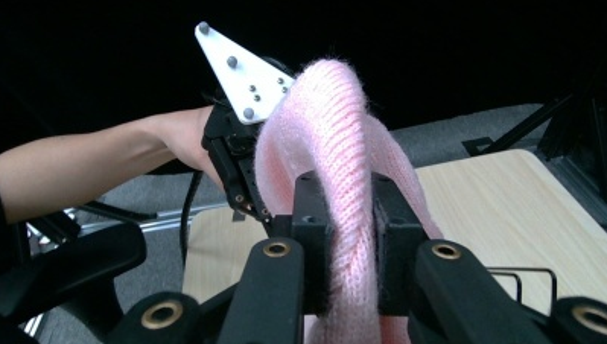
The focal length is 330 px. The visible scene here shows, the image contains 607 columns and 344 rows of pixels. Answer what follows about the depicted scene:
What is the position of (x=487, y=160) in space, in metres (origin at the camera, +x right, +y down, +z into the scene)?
(0.317, -0.020, 0.563)

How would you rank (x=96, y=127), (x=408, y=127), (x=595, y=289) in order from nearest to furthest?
(x=595, y=289) < (x=96, y=127) < (x=408, y=127)

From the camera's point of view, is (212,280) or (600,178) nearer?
(212,280)

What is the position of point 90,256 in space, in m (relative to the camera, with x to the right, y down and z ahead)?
(-0.308, 0.122, 0.480)

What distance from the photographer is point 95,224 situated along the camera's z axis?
4.640 feet

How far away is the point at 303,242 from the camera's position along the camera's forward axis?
3.14 inches

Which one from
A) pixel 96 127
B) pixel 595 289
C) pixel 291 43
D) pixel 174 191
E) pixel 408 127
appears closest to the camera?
pixel 595 289

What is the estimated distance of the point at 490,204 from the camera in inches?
19.80

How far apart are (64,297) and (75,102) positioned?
0.865 m

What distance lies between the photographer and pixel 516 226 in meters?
0.472

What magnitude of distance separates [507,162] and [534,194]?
0.073 meters

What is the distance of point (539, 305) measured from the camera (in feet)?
1.303

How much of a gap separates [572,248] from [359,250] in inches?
19.92

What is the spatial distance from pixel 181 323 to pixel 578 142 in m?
1.714

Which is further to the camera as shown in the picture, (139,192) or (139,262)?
(139,192)

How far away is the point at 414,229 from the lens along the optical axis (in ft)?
0.258

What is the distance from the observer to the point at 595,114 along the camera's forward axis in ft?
3.808

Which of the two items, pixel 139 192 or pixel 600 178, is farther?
pixel 139 192

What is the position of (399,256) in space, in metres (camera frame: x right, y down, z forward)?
(0.023, 0.021, 0.080)

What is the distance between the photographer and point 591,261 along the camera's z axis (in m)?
0.424

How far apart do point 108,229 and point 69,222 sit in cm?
107.4

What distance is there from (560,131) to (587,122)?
8.7 cm

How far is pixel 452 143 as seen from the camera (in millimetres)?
1463
